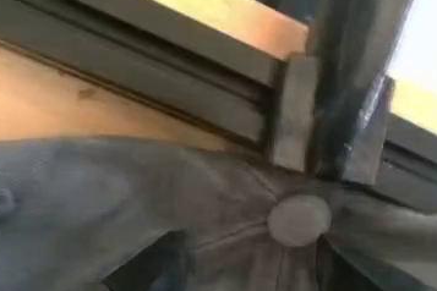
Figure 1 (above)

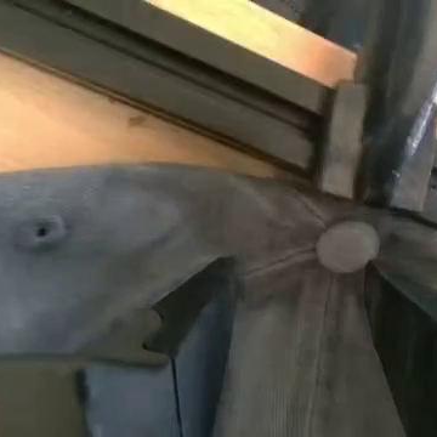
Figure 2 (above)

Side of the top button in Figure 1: right.
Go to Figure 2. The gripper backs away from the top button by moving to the left.
